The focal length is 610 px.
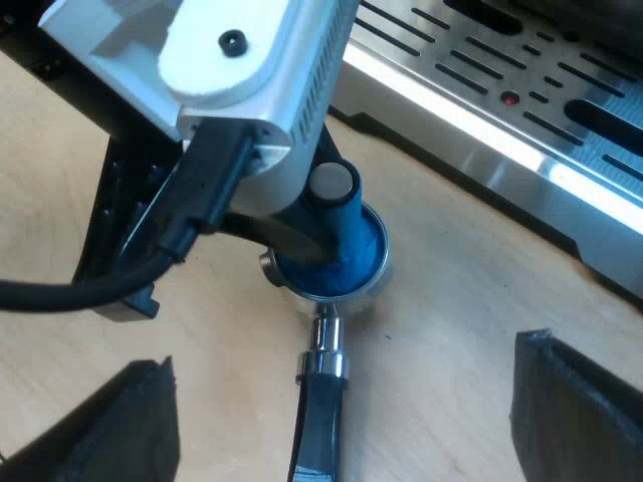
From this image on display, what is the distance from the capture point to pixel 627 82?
357 mm

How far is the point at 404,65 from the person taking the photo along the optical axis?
0.370 metres

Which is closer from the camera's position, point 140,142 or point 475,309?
point 140,142

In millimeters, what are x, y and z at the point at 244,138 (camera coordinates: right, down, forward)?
(-21, -27, 147)

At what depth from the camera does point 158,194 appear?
206 mm

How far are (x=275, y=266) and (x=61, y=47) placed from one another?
0.135m

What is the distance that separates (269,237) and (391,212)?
0.162m

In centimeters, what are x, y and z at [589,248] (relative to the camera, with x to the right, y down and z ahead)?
(14.0, -0.2, 33.4)

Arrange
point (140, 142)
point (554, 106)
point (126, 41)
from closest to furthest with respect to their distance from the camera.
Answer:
point (126, 41)
point (140, 142)
point (554, 106)

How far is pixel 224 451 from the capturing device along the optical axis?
0.309 meters

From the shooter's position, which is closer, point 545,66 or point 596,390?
point 596,390

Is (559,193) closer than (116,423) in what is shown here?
No

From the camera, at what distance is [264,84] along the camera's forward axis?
14.8 cm

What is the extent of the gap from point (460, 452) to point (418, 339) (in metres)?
0.062

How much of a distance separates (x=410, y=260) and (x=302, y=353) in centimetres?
9.6

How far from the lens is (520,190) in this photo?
34.4 cm

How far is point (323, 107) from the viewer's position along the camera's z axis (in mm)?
171

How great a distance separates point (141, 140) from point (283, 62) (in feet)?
0.251

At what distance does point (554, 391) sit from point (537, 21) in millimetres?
347

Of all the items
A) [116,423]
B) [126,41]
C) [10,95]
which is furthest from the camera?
[10,95]

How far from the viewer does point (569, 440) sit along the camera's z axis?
92 mm

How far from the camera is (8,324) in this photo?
349 millimetres

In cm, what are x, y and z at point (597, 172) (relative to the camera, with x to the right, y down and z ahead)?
(14.0, -4.2, 32.4)
